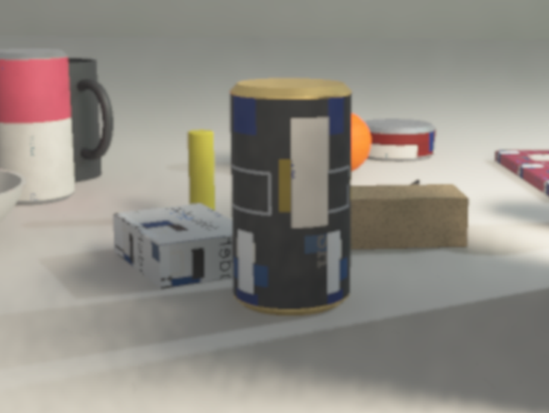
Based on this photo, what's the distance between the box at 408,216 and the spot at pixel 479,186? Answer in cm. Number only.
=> 23.1
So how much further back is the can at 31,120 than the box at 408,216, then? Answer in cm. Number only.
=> 12.9
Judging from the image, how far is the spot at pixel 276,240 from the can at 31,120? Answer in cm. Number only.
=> 33.8
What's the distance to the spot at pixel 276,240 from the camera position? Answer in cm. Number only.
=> 48.9
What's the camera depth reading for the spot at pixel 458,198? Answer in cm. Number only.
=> 62.3
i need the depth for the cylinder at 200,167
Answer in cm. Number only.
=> 70.3
